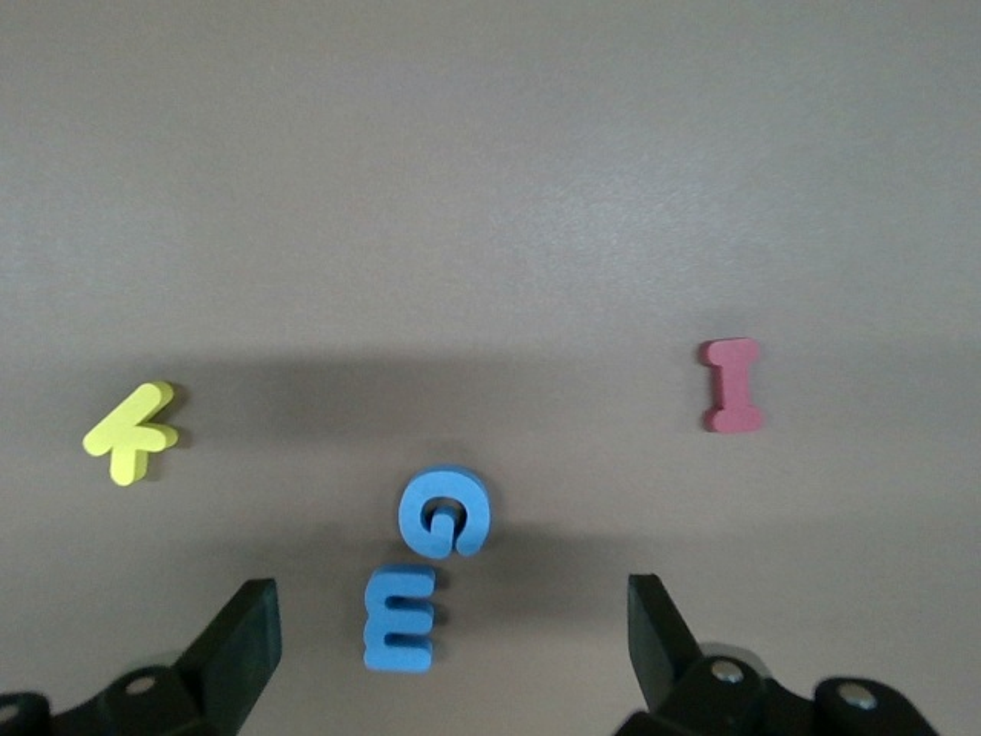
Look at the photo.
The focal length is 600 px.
1. What horizontal-and-vertical displacement aligns the gripper with the small blue foam letter at [451, 528] in metres? Count left and up as positive.
(+0.003, +0.002)
2. if the hand moves 0.02m straight ahead, does it still fall short of the small blue foam letter at [451, 528]
Reply YES or NO.
YES
